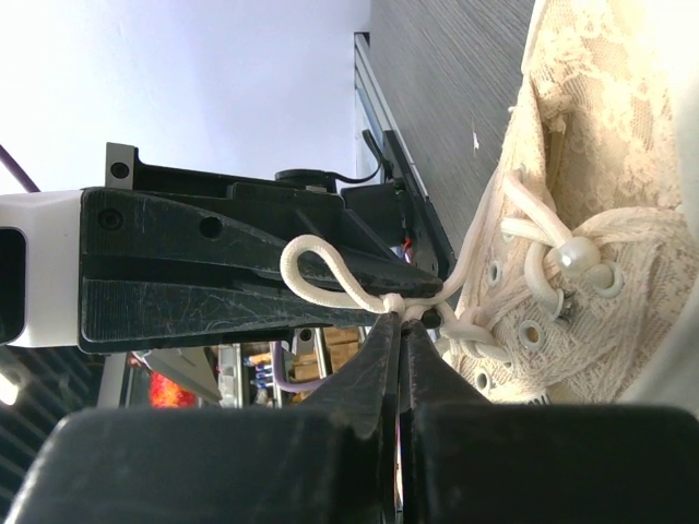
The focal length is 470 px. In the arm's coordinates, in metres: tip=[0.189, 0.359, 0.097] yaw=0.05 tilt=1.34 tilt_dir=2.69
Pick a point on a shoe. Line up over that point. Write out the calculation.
Shoe: pixel (665, 273)
Going straight down, the gripper lands at: (453, 318)
Offset right in the image ≈ 0.058 m
Offset up in the image ≈ 0.037 m
Image right, in the arm's axes = (cos(yaw), sin(yaw)) = (cos(0.05), sin(0.05)) = (0.999, 0.050)
Image up, in the arm's axes = (-sin(yaw), cos(yaw)) = (-0.050, 0.999)
Move = offset right · image right + offset up · image up = 0.058 · (0.999, 0.050) + 0.037 · (-0.050, 0.999) = (0.056, 0.040) m
New position = tip + move = (0.189, 0.359) + (0.056, 0.040) = (0.245, 0.399) m
Distance to move = √(0.056² + 0.040²) = 0.069 m
Lined up before the move (within 0.02 m)? 0.069 ≥ 0.02, so no
